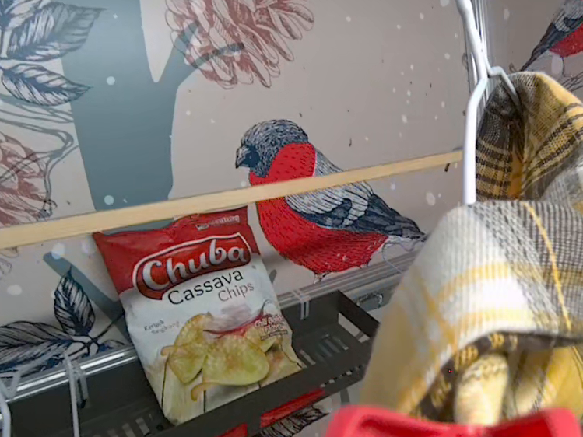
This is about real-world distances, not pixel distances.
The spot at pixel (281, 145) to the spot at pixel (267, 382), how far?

roughly 33.9 cm

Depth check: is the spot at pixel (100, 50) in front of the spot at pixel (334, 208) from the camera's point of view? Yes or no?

yes

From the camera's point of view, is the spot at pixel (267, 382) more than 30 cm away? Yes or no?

yes

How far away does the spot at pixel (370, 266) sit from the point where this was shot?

roughly 86.9 cm

